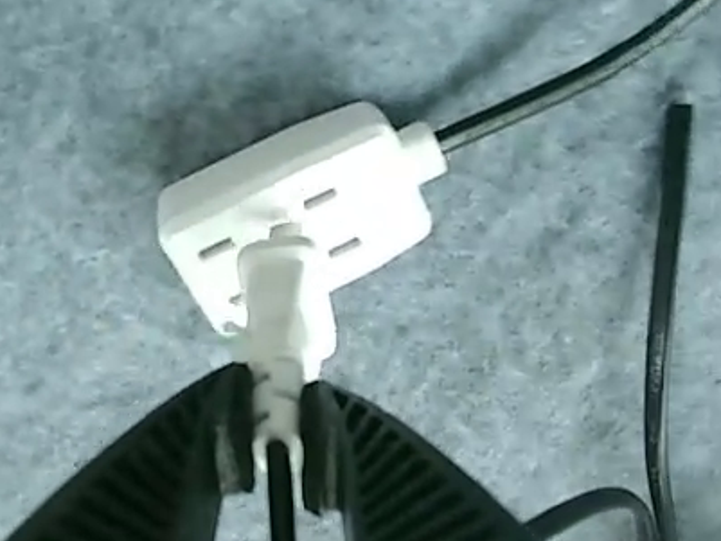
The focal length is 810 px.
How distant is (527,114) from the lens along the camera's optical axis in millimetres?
199

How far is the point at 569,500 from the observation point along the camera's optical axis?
0.278 meters

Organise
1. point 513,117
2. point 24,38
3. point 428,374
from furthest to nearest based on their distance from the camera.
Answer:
point 428,374
point 513,117
point 24,38

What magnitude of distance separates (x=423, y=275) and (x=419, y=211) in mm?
41

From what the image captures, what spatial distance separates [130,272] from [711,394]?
0.680ft

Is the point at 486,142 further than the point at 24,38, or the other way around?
the point at 486,142

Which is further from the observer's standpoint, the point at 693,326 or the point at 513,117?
the point at 693,326

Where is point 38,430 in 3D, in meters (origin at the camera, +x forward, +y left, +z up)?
(0.209, 0.082, -0.041)

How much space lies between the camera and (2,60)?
16.2cm

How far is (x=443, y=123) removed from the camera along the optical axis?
203 mm

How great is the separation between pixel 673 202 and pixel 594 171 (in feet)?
0.087

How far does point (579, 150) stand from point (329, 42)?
0.261 ft

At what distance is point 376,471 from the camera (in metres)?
0.105

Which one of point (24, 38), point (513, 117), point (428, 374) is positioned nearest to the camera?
point (24, 38)

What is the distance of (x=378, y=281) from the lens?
22.1 cm

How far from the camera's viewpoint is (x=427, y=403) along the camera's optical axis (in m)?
0.250

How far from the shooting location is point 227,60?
0.579ft

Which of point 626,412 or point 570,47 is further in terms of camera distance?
point 626,412

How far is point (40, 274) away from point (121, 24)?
6.2cm

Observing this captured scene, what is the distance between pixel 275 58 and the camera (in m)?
0.180

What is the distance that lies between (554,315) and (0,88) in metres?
0.165

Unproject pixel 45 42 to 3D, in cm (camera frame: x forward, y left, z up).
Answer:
(16.2, 6.3, 4.6)

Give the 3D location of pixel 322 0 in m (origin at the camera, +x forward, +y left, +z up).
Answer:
(0.176, 0.008, 0.059)
